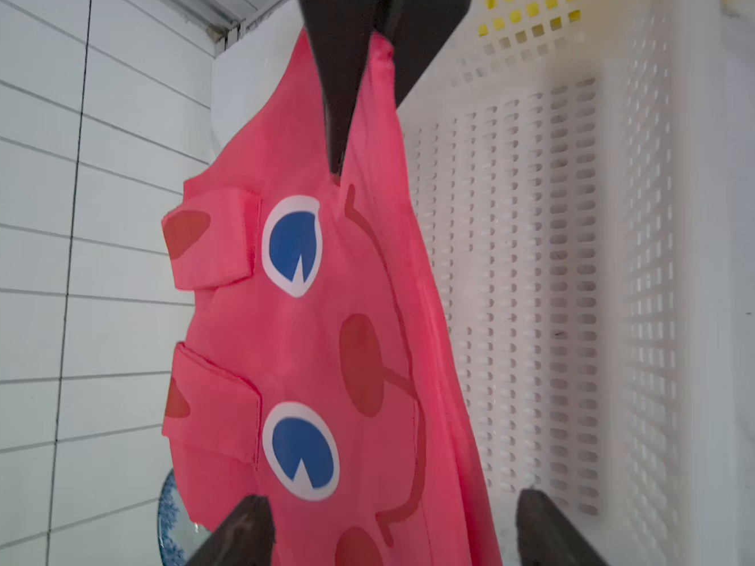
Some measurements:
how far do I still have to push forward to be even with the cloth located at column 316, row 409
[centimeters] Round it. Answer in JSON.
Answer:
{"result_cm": 6}
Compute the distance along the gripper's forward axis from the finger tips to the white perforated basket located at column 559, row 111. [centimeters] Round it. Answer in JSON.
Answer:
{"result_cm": 21}
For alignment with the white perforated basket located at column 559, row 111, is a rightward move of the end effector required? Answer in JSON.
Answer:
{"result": true}
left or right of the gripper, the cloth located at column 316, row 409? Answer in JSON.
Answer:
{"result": "left"}
